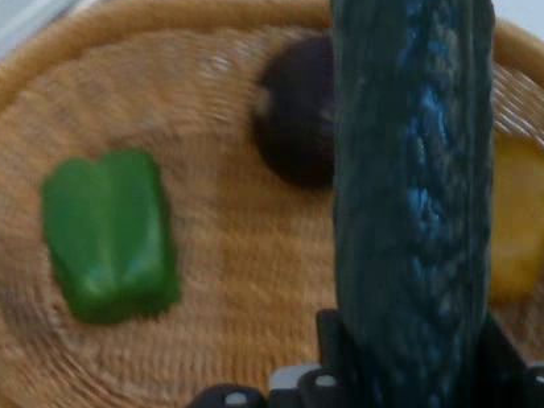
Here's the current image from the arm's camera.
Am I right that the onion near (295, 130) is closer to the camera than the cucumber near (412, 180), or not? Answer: No.
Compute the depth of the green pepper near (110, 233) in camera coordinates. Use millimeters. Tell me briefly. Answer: Looking through the camera, the green pepper near (110, 233) is about 387mm away.
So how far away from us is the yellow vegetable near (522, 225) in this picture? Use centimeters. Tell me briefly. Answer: The z-distance from the camera to the yellow vegetable near (522, 225) is 38.8cm.
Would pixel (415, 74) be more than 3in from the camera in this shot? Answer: Yes.
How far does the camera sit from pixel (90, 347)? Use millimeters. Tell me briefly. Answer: The z-distance from the camera to pixel (90, 347) is 418mm.
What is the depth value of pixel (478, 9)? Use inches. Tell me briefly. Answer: The range from the camera to pixel (478, 9) is 6.2in.
